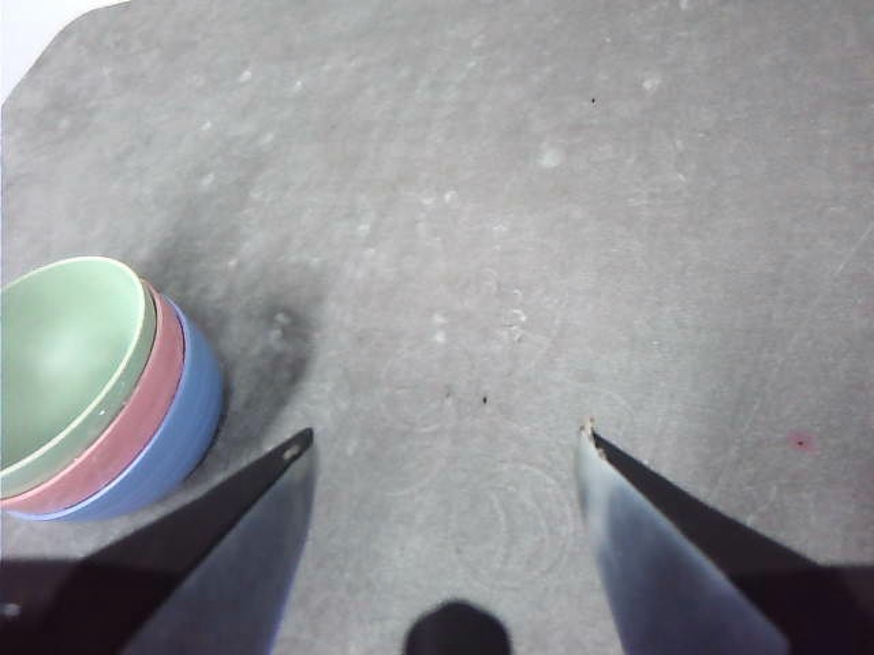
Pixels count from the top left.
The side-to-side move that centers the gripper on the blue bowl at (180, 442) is 5.8 inches to the left.
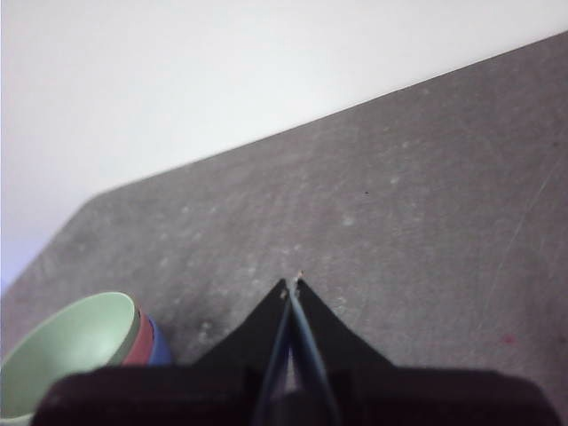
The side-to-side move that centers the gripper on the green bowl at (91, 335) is 9.0 inches to the left.
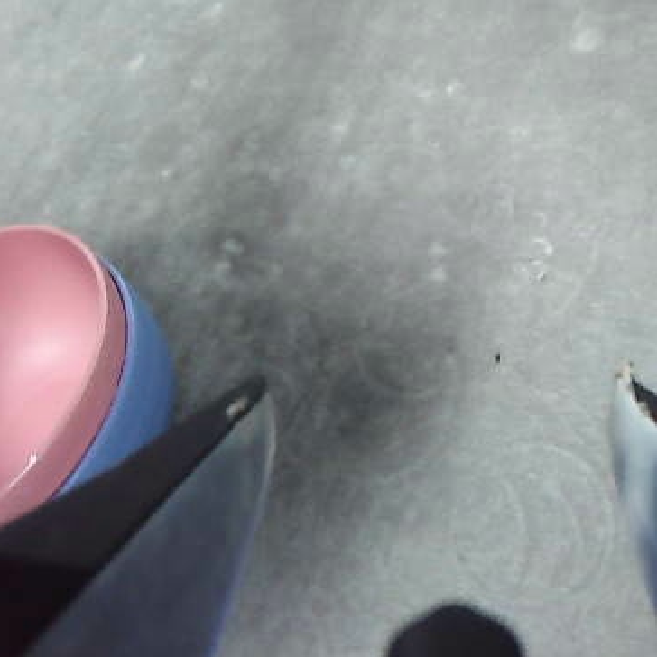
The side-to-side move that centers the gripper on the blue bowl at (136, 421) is 4.9 inches to the left.
